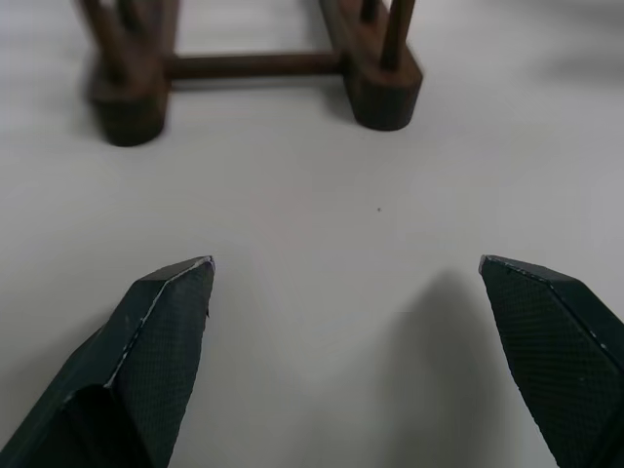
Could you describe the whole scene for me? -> The camera looks across a plain, pale surface, with two dark, textured gripper fingers reaching in from the lower corners. At the top, partly cut off, is a wooden frame with upright pegs and a crossbar joining its two sides. Soft shadows fall across the otherwise mostly empty surface.
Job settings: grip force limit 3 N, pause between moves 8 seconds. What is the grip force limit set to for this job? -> The grip force limit is set to 3 N.
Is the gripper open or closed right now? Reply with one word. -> Open
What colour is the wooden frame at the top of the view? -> It is dark reddish-brown.
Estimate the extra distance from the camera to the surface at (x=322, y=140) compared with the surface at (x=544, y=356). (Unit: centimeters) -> 7.5 cm.
